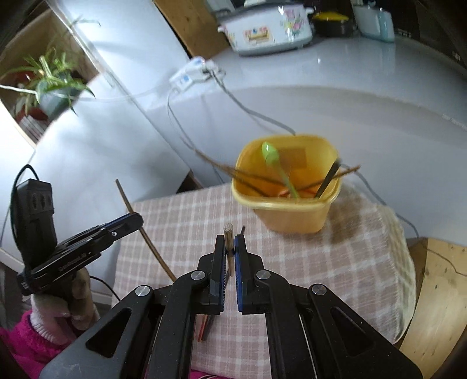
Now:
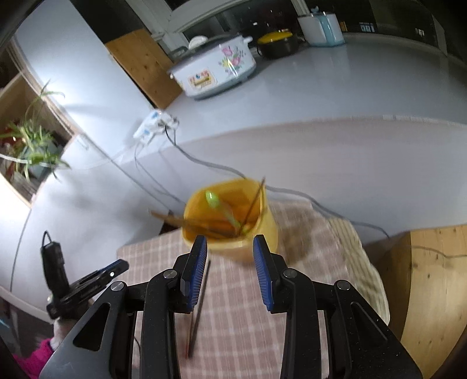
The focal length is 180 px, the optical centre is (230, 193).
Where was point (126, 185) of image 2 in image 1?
[148, 134]
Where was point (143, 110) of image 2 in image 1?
[179, 61]
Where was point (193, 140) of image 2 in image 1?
[247, 87]
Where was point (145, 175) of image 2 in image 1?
[174, 125]
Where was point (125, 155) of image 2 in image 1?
[155, 100]
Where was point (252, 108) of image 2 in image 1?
[319, 70]
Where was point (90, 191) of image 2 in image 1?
[107, 135]
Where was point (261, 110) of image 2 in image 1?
[331, 74]
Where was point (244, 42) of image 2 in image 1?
[305, 11]
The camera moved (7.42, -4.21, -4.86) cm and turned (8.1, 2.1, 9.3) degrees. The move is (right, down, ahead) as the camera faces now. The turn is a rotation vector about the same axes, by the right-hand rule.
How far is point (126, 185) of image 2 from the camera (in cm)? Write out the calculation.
Same point in image 1: (148, 134)
Lens distortion: too large to triangulate
Depth ≈ 59.0 cm
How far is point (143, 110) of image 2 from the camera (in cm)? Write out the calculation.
Same point in image 1: (179, 61)
Lens distortion: too large to triangulate
Depth ≈ 62.5 cm
